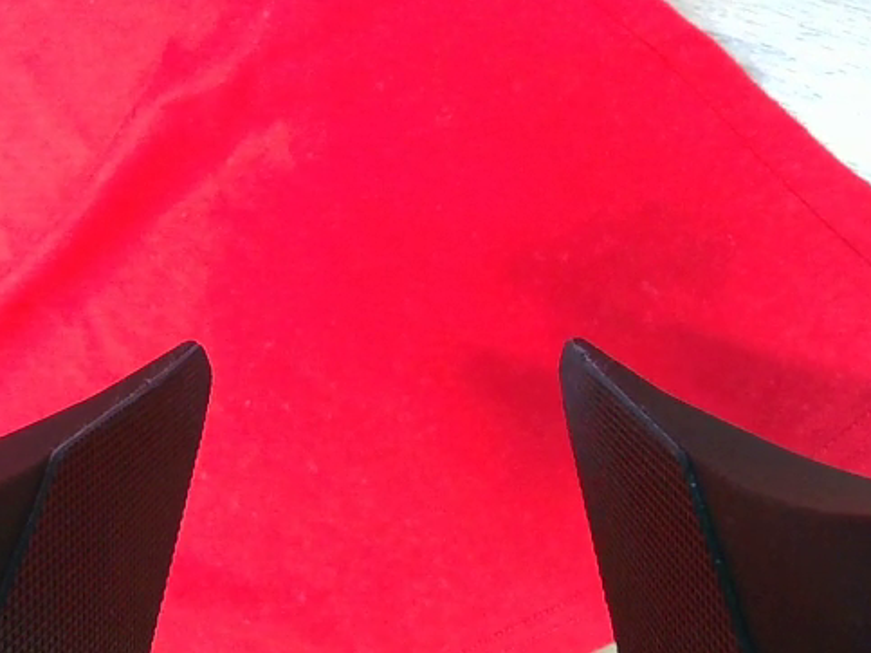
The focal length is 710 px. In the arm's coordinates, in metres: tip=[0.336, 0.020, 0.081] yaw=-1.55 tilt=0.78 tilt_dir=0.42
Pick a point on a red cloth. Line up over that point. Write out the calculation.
Red cloth: at (285, 98)
Spot straight below the gripper: (469, 294)
Error right in the picture ~ -0.060 m
Error up in the picture ~ 0.059 m
Picture right, in the arm's axes = (cos(yaw), sin(yaw)) = (cos(-1.55), sin(-1.55)) = (0.021, -1.000)
Picture up, in the arm's axes = (-sin(yaw), cos(yaw)) = (1.000, 0.021)
Move = error right * picture right + error up * picture up = -0.060 * (0.021, -1.000) + 0.059 * (1.000, 0.021) = (0.058, 0.061) m
Goal = tip + move = (0.336, 0.020) + (0.058, 0.061) = (0.394, 0.081) m
Length of the move = sqrt(0.058**2 + 0.061**2) = 0.084 m
Lined up to begin with (within 0.02 m)? 0.084 >= 0.02, so no
